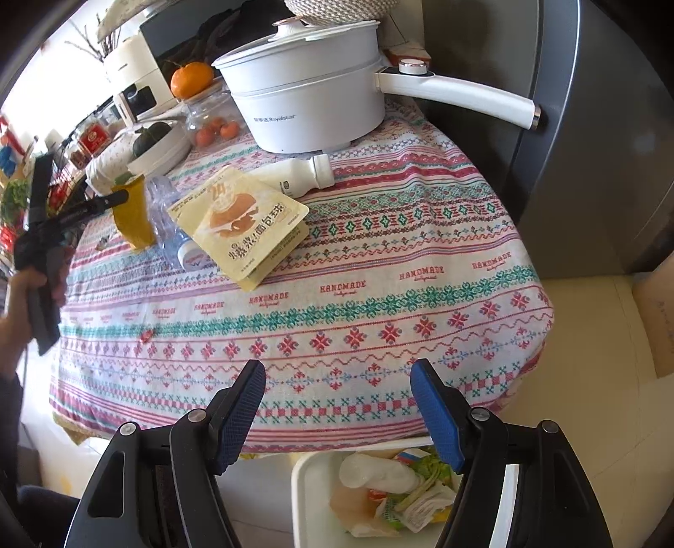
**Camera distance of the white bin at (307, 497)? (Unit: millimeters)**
around 206 millimeters

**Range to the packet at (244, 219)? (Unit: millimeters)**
around 229 millimeters

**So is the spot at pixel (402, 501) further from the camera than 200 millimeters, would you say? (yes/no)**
yes

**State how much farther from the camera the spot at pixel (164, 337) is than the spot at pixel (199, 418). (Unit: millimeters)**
around 169 millimeters

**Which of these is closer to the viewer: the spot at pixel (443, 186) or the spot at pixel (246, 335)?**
the spot at pixel (246, 335)

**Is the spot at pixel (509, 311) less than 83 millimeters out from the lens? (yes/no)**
no

